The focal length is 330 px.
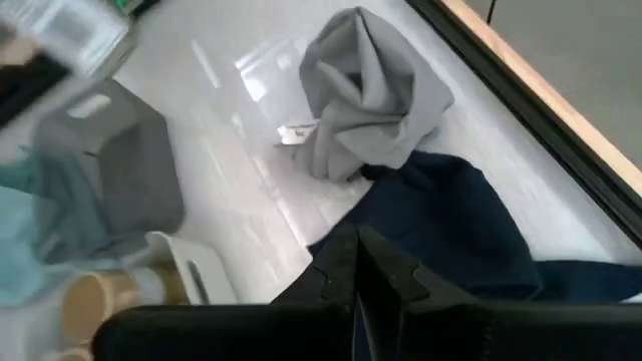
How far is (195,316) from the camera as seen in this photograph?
0.035 meters

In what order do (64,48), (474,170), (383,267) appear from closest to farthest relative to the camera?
(383,267) → (64,48) → (474,170)

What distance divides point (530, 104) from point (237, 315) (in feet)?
1.115

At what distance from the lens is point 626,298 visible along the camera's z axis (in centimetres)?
24.8

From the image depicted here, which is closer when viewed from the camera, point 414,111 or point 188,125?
point 414,111

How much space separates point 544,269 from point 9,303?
0.604m

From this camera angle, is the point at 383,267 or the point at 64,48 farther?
the point at 64,48

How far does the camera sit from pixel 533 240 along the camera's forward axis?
0.933 feet

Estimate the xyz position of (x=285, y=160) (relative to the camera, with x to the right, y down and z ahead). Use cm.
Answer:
(-4.6, -2.4, 37.9)

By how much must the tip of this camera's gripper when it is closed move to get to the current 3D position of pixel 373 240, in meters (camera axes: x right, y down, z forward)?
(0.003, -0.002, -0.020)

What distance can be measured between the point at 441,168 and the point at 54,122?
0.478 m

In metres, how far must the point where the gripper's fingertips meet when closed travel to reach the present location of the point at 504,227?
0.186

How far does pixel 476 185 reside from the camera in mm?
272

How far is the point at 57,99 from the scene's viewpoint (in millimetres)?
540

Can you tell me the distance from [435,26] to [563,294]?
0.928ft

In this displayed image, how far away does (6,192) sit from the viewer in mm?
427

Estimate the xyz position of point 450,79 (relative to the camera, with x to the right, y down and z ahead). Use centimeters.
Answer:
(13.2, -10.7, 34.1)

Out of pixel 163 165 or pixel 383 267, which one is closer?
pixel 383 267

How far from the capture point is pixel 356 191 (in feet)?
1.130

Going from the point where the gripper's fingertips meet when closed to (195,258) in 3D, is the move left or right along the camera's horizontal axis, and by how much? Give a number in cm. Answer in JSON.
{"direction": "left", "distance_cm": 14.0}

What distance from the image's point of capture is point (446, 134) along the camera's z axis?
329 millimetres

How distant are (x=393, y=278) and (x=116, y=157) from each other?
19.75 inches

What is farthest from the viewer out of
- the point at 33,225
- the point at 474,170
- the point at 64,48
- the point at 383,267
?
the point at 33,225

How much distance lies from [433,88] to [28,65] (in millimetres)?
625

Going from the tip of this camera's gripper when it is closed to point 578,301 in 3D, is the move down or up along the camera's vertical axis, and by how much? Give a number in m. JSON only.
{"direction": "down", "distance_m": 0.072}

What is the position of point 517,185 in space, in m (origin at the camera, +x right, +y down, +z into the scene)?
(0.177, 0.003, 0.298)

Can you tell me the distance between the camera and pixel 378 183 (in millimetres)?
310
